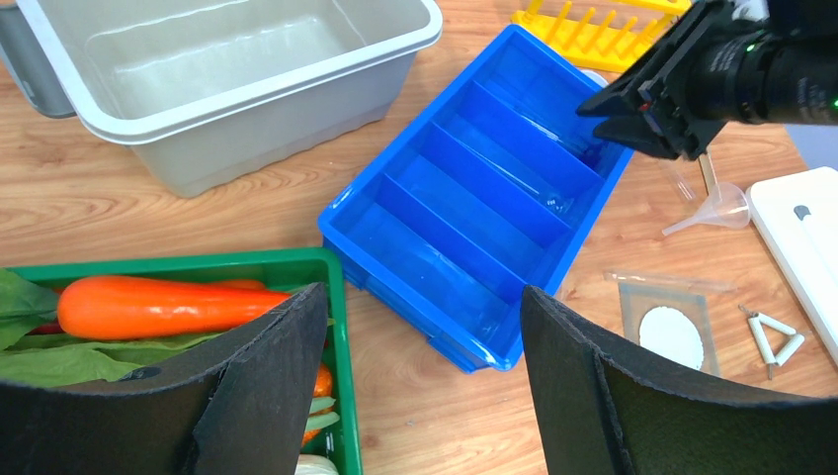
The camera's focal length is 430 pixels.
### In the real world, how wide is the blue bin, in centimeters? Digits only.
19.6

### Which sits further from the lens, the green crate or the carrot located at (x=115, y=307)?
green crate

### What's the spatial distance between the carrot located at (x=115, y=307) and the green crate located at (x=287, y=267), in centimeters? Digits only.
12.1

